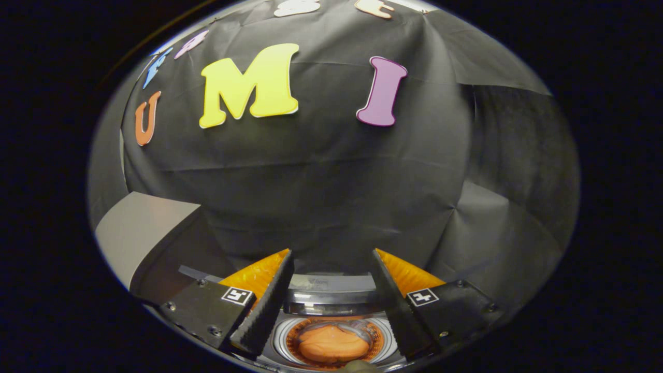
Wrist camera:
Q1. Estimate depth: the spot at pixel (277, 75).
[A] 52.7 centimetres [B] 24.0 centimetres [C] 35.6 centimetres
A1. [C] 35.6 centimetres

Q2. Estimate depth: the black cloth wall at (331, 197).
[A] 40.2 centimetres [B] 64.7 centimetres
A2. [B] 64.7 centimetres

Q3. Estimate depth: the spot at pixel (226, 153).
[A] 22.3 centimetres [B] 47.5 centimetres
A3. [B] 47.5 centimetres

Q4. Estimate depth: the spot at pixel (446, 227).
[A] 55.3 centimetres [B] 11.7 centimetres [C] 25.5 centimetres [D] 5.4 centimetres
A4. [A] 55.3 centimetres

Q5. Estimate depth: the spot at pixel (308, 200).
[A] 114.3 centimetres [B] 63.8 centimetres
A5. [B] 63.8 centimetres

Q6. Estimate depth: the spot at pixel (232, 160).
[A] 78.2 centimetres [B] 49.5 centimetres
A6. [B] 49.5 centimetres

